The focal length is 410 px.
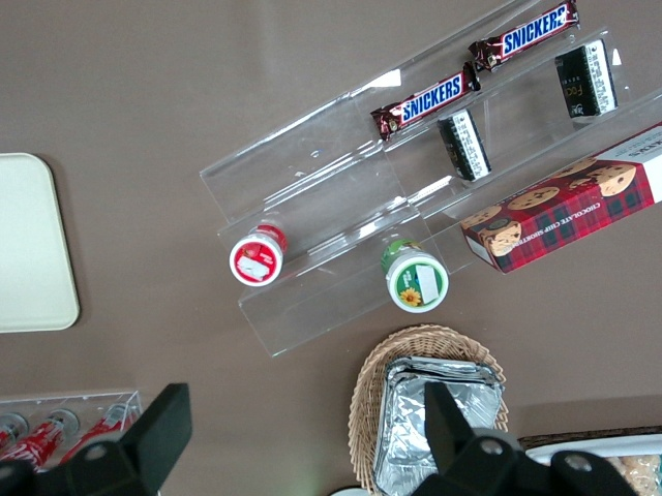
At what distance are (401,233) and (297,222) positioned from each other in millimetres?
179

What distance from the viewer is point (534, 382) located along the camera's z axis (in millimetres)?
660

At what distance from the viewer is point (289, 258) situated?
594mm

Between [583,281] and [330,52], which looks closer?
[330,52]

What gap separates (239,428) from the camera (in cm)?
66.3

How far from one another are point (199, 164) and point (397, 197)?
0.280 meters

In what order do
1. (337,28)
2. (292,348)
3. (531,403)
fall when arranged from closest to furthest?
(337,28)
(292,348)
(531,403)

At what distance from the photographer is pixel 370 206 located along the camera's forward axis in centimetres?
58.2

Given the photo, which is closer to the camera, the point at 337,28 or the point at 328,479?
the point at 337,28

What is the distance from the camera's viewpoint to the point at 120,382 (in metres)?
0.644

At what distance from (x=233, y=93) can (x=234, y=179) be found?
11.3cm

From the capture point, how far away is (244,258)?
41.0cm

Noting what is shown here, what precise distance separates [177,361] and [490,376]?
18.19 inches

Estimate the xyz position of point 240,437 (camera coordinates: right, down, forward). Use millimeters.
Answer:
(-157, 313, 668)

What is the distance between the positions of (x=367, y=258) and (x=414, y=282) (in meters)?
0.152

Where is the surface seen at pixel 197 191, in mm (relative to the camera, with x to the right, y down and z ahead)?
(-196, -75, 574)

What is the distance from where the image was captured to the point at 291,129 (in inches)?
21.78

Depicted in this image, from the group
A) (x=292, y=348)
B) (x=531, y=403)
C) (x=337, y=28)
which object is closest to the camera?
(x=337, y=28)

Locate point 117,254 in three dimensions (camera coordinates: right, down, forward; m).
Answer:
(-0.316, 0.014, 0.593)

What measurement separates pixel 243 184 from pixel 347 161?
0.481 feet

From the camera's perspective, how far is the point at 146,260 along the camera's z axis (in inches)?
23.46

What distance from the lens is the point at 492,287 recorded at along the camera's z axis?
61.4 centimetres

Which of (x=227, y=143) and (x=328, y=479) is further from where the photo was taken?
(x=328, y=479)
